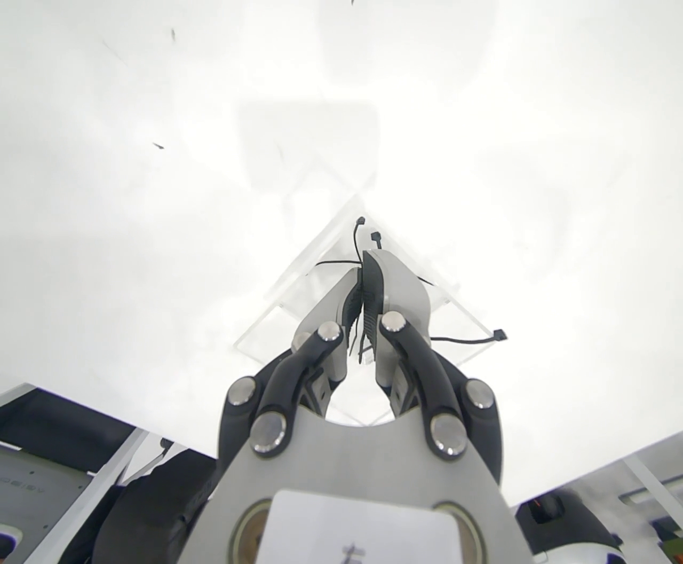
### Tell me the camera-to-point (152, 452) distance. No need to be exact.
1215 mm

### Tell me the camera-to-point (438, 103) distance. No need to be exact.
111 mm

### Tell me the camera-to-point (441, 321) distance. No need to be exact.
166 mm

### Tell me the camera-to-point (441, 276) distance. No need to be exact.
151 mm

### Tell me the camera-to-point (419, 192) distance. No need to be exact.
129 mm

